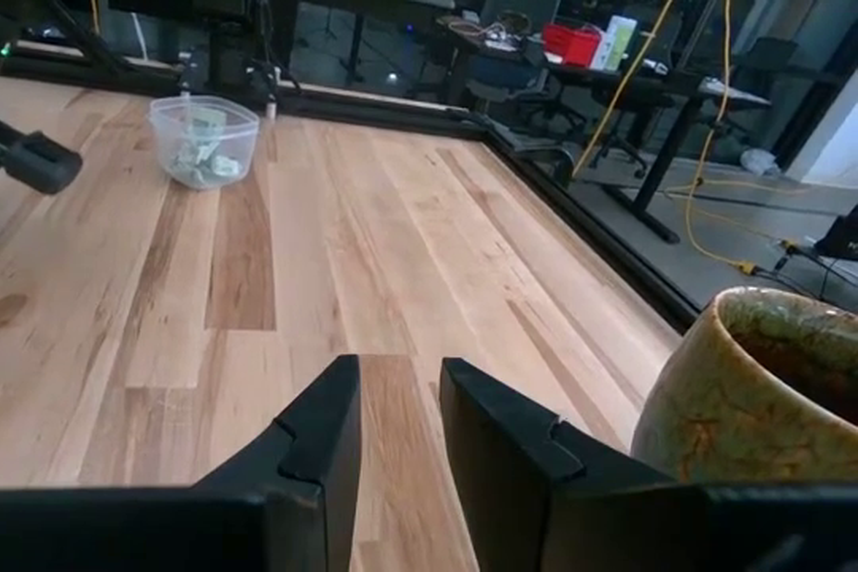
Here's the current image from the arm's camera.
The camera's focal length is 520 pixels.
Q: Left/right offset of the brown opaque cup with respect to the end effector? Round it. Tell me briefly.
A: Maybe 13 cm to the right.
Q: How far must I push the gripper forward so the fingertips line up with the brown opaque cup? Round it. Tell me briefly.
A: Around 5 cm forward.
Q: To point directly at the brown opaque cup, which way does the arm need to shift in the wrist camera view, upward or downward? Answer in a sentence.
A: It's down.
